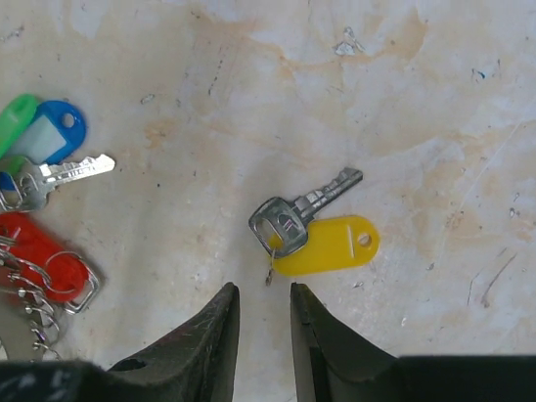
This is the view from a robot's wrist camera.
Q: which object is farther from the fingertips, the red tag at 36,246 or the key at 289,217? just the name please.
A: red tag
Q: Would the gripper miss the yellow tag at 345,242 by more than 5 cm if it went straight ahead?
A: No
Q: If the gripper moves 6 cm straight forward, do its fingertips undershoot the position level with the yellow tag at 345,242?
A: No
